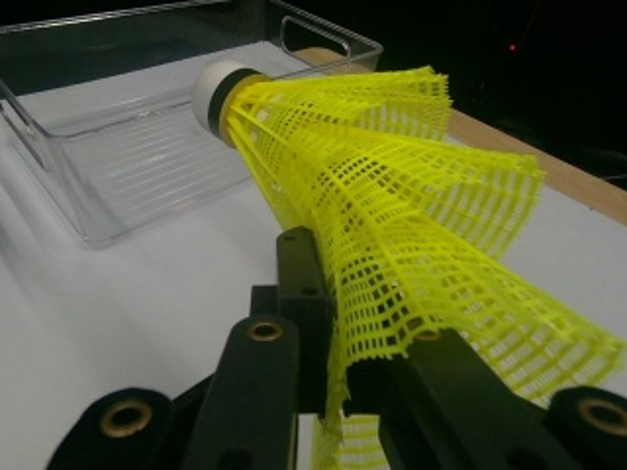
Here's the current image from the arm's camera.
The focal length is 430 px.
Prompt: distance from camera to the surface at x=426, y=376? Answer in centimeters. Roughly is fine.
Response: 6cm

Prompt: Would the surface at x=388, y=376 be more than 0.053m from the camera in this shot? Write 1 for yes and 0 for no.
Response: 1

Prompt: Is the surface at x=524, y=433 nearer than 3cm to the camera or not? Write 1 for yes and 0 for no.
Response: 0

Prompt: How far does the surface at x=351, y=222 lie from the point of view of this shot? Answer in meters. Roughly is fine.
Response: 0.09m

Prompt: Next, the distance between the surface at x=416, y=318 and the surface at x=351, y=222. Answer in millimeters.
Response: 26mm

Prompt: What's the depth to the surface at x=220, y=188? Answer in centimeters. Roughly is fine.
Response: 30cm

